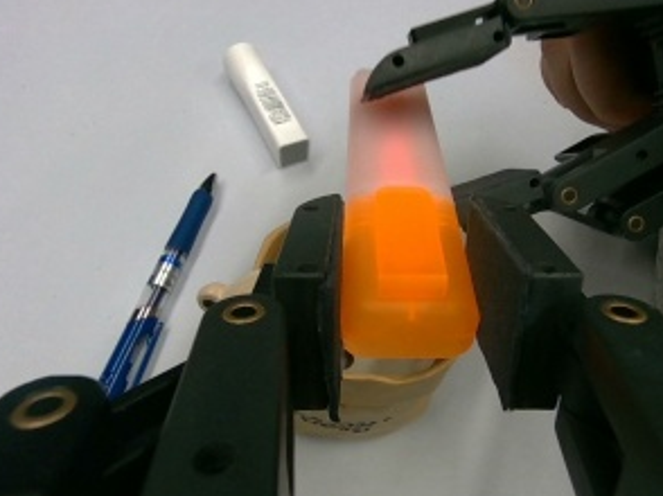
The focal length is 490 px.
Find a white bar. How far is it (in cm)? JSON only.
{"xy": [267, 89], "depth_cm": 29.4}
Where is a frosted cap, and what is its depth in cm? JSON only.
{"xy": [391, 143], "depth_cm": 12.9}
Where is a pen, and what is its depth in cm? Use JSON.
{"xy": [165, 282], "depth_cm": 23.4}
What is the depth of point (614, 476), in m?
0.065
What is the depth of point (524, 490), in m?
0.210
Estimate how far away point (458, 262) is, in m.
0.094
